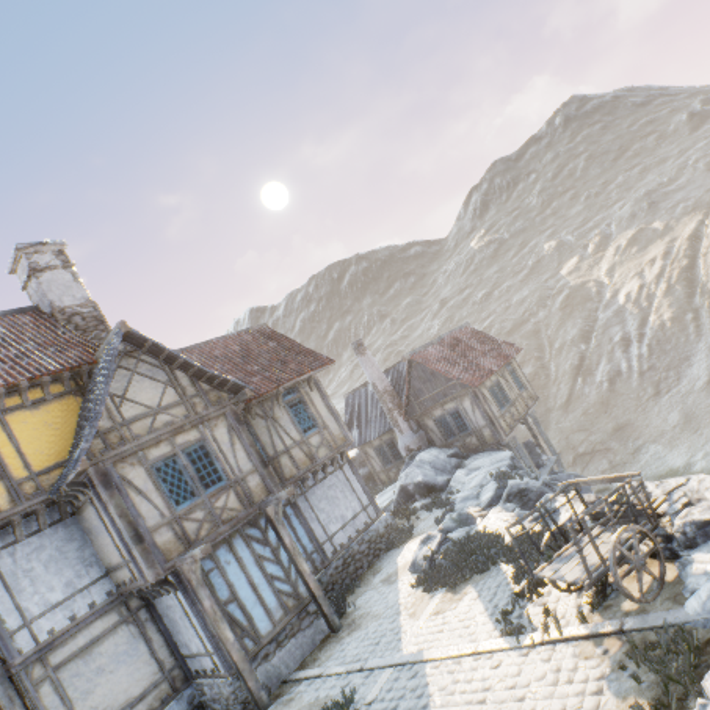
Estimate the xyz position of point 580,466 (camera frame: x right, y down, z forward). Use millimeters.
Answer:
(18045, 8895, 38207)

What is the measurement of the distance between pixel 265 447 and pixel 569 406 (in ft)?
122

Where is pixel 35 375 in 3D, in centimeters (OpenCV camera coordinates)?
(-816, 55, 1381)

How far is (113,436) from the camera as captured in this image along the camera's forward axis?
13.0 meters

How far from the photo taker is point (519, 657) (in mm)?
8215

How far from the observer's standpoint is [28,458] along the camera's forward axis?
43.3 ft

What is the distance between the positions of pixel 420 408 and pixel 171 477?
49.1ft

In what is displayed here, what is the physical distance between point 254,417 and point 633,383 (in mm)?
37220

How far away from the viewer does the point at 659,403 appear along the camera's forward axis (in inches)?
1497

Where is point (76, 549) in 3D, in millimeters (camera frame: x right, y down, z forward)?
(-7016, 4967, 13453)

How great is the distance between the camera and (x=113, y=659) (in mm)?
12851

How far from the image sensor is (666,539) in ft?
27.8

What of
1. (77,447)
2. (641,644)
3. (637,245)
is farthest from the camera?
(637,245)

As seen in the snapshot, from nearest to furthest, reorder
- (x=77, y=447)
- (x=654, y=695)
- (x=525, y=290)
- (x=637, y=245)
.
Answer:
(x=654, y=695) → (x=77, y=447) → (x=637, y=245) → (x=525, y=290)

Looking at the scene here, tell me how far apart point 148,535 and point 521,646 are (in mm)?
8728

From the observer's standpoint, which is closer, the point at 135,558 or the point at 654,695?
the point at 654,695

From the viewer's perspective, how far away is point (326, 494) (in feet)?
59.1

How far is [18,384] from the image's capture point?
1358 cm

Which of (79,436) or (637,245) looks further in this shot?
(637,245)

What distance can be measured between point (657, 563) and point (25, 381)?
48.9 ft

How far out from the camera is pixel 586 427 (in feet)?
137

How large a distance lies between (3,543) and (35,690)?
10.9ft

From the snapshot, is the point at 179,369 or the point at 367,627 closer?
the point at 367,627
